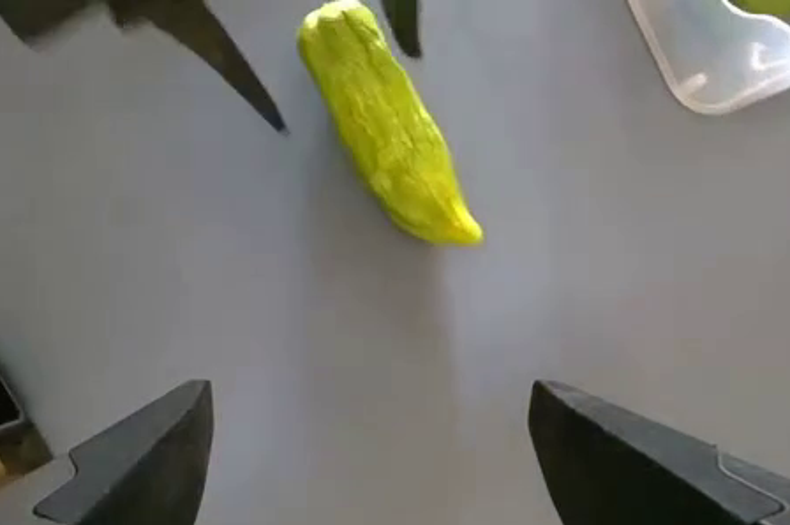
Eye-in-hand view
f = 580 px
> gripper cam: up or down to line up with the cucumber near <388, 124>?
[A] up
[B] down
A
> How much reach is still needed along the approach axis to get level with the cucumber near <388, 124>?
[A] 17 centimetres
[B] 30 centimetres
A
